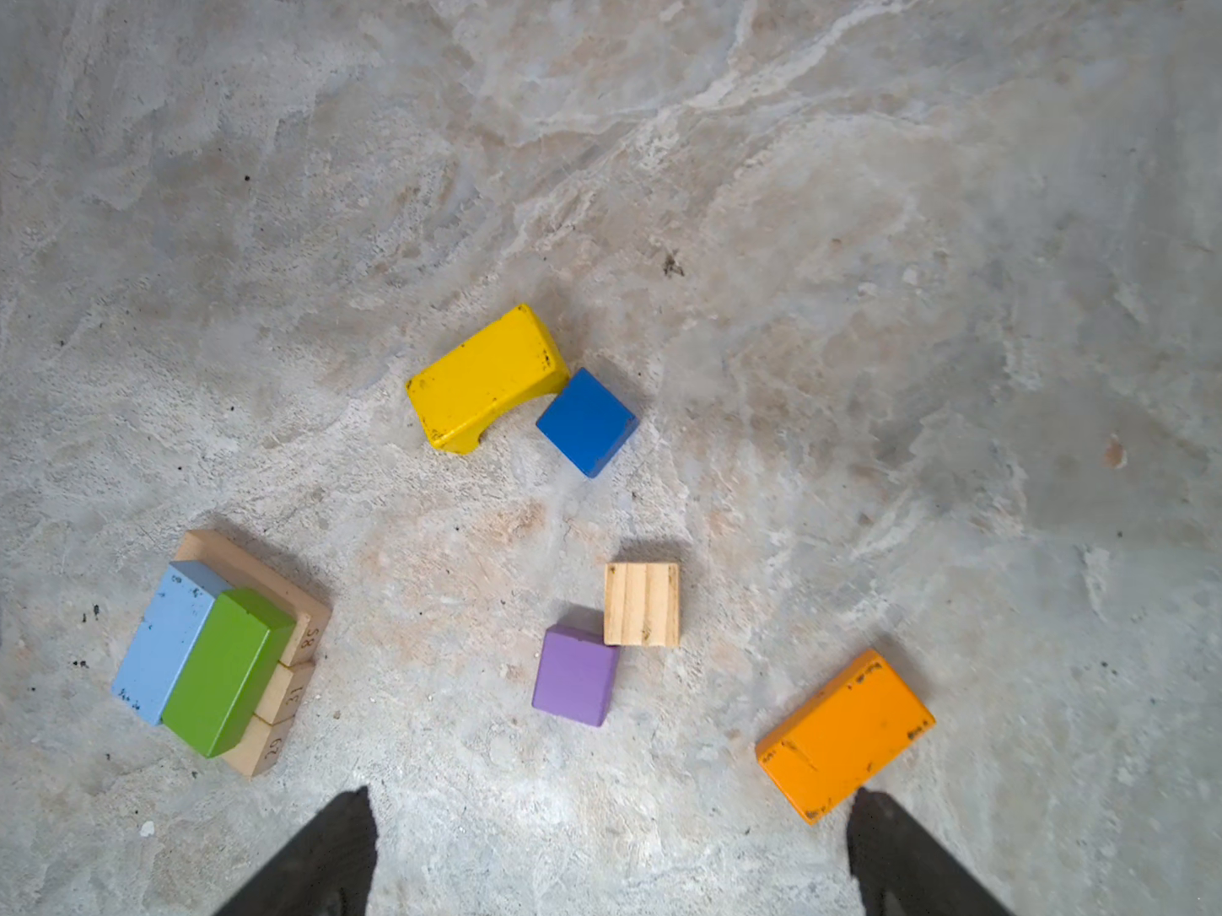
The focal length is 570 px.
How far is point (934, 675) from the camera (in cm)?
21.3
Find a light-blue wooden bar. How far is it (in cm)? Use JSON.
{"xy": [166, 645], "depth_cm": 24.3}
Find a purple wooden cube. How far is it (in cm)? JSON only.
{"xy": [575, 675], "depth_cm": 22.4}
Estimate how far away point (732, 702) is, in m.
0.227
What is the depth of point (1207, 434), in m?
0.199
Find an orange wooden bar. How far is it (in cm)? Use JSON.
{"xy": [845, 734], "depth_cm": 20.5}
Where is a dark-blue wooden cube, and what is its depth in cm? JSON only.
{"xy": [588, 422], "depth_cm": 22.6}
